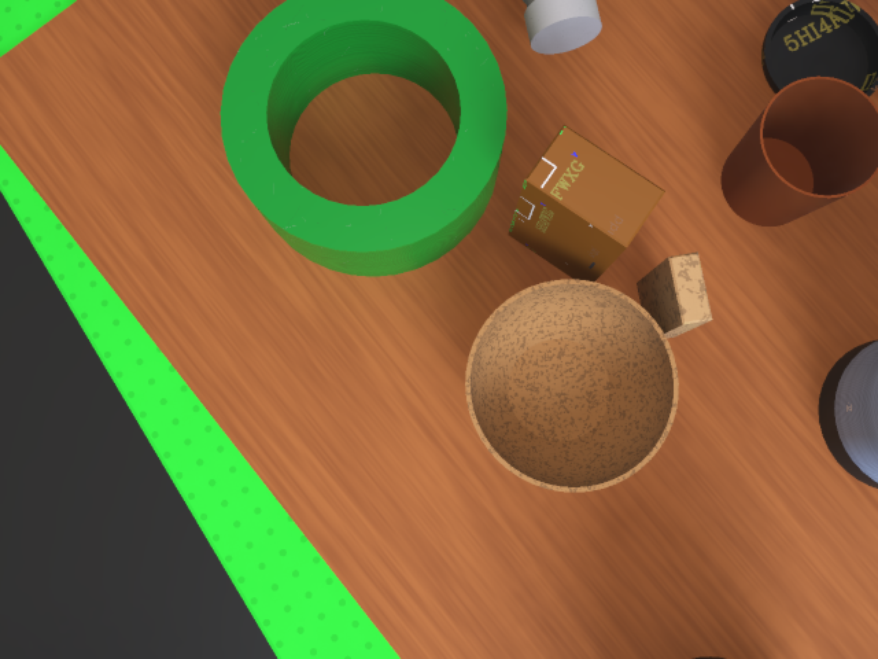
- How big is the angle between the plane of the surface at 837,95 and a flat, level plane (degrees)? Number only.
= 87
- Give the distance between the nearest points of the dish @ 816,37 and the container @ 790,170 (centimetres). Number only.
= 1.2
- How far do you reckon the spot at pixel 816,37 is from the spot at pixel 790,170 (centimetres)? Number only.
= 6.4
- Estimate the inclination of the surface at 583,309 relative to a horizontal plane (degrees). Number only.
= 61
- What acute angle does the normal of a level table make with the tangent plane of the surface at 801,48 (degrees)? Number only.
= 90
